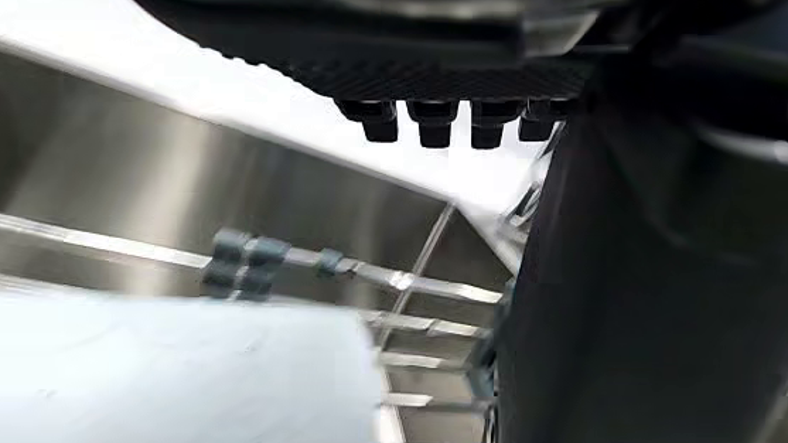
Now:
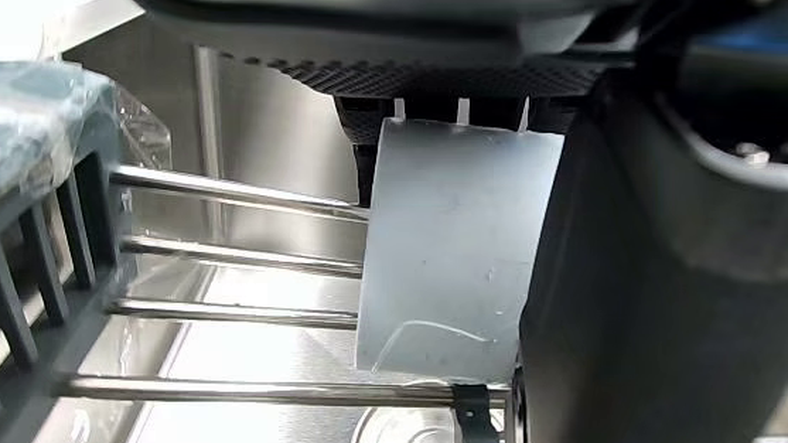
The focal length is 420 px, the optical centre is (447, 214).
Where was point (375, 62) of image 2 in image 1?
on the gripper
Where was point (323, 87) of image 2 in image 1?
on the gripper
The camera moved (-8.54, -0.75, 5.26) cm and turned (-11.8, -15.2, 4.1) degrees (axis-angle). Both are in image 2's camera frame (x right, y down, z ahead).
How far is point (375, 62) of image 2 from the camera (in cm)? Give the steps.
In image 1: it moves with the camera, so can't triangulate
Depth ≈ 6.2 cm
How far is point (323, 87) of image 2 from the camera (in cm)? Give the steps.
In image 1: it moves with the camera, so can't triangulate
Depth ≈ 8.3 cm
